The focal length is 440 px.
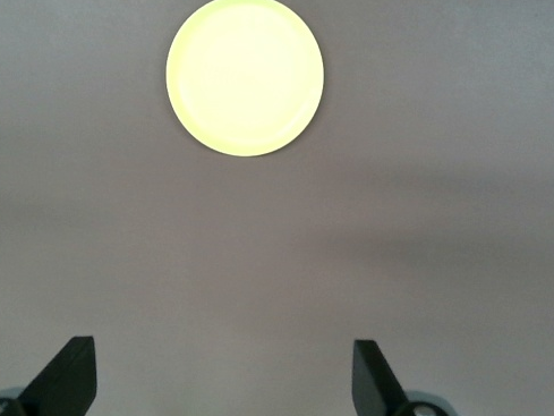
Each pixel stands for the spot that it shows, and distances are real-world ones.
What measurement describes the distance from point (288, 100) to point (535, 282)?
0.420 metres

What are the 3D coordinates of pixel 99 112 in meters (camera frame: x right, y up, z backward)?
(-0.221, 0.118, -0.528)

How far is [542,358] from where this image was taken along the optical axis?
652mm

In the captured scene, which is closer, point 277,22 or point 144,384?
point 277,22

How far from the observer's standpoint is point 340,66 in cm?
52.1

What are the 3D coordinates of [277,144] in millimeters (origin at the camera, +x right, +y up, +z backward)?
(-1, 78, -538)

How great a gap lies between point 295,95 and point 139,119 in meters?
0.194

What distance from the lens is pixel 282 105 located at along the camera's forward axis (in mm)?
529

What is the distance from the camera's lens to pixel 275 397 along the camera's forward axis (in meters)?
0.665

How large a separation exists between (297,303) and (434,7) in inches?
16.19

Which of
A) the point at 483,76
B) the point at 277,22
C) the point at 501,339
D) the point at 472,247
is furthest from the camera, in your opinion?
the point at 501,339

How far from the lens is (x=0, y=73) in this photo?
51.0cm

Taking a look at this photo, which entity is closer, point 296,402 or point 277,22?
point 277,22

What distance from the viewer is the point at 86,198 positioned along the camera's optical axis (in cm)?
56.2

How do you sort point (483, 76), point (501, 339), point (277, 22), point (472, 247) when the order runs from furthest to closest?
point (501, 339) > point (472, 247) > point (483, 76) > point (277, 22)

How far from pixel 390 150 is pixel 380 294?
0.201 m

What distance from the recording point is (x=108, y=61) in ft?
1.673

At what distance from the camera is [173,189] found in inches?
22.13

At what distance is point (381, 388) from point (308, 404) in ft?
1.977

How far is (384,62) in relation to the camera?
1.709ft

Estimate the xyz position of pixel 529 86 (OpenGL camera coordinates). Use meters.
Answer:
(0.305, 0.147, -0.534)

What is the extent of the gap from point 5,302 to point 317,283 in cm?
44.1
